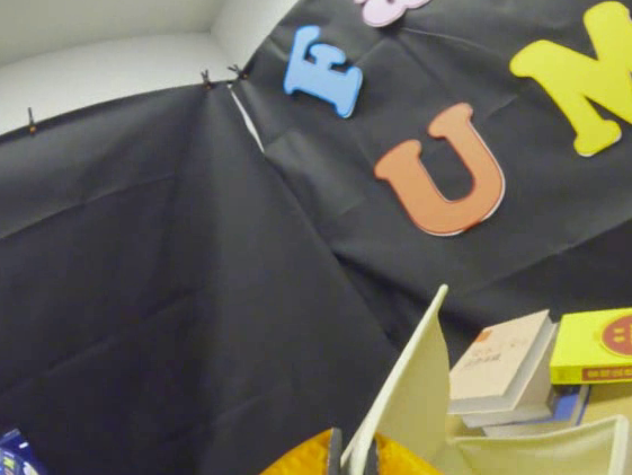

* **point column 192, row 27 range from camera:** 161 cm
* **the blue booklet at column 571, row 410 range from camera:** 38 cm
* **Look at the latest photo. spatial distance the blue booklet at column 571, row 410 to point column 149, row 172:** 121 cm
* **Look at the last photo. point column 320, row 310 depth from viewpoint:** 103 cm
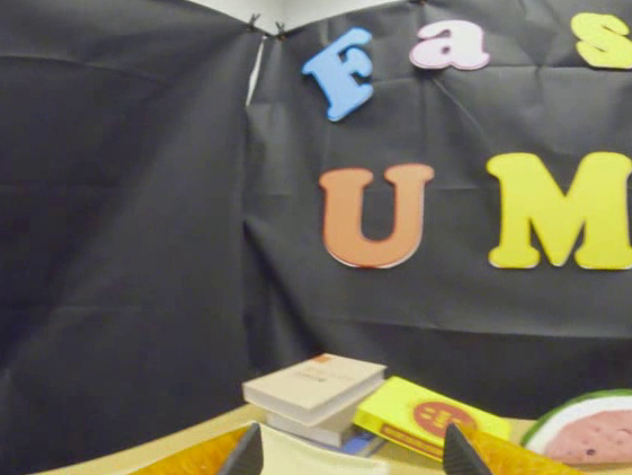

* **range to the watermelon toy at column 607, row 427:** 34 cm
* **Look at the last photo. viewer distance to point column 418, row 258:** 89 cm
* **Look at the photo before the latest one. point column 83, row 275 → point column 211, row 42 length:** 153 cm
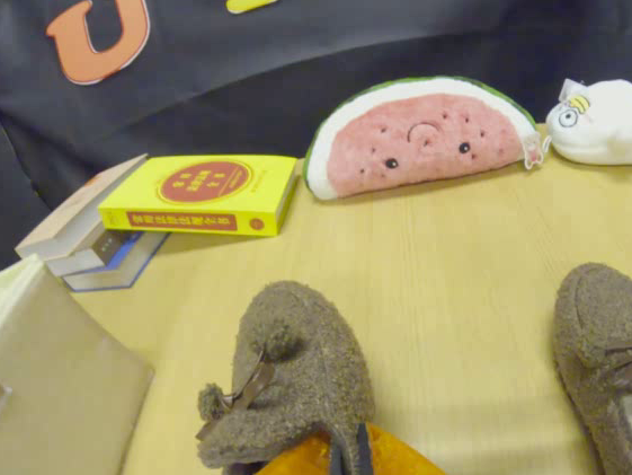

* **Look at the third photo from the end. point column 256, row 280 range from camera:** 101 cm
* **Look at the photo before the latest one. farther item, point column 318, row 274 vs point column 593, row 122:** point column 318, row 274
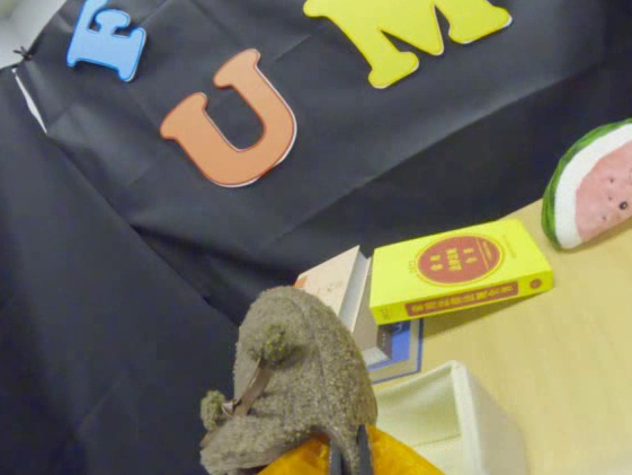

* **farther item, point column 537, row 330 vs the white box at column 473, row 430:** point column 537, row 330
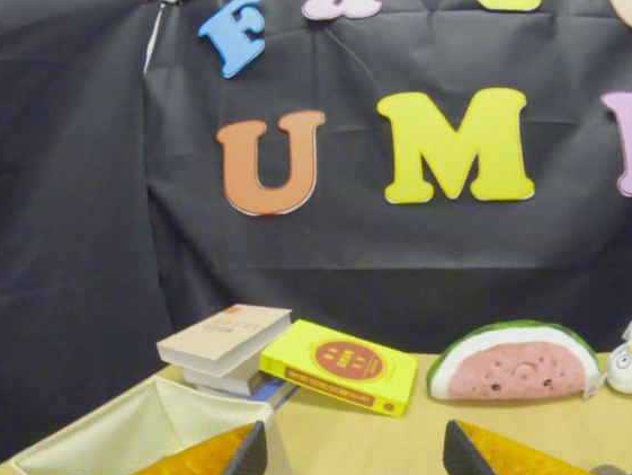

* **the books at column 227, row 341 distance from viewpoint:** 65 cm
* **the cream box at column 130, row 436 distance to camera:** 35 cm
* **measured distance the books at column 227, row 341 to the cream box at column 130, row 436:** 31 cm
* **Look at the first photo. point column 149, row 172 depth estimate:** 101 cm
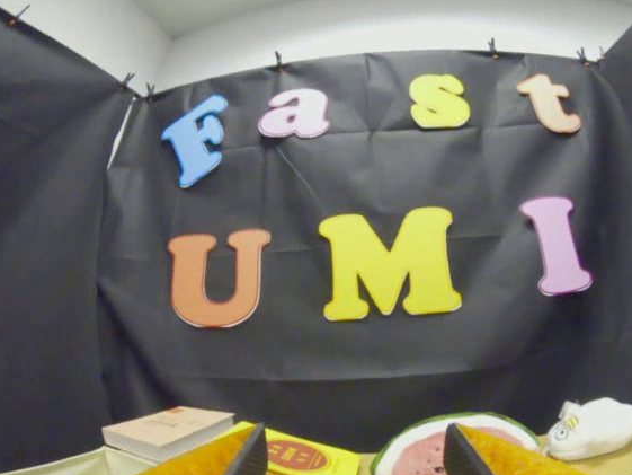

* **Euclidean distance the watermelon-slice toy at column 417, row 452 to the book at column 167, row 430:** 48 cm
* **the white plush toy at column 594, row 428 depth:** 41 cm
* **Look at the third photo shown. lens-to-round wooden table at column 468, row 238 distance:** 35 cm
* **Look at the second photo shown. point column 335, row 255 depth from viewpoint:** 103 cm
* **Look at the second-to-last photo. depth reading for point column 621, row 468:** 24 cm
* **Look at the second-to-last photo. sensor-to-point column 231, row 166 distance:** 104 cm
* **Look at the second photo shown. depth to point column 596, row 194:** 65 cm
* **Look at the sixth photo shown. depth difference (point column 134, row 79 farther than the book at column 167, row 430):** 76 cm
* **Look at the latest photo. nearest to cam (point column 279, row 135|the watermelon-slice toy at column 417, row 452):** the watermelon-slice toy at column 417, row 452
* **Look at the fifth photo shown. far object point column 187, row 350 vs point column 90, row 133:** point column 90, row 133
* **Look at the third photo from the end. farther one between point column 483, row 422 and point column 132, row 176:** point column 132, row 176
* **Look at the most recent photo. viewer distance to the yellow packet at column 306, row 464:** 51 cm
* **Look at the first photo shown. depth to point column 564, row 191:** 65 cm
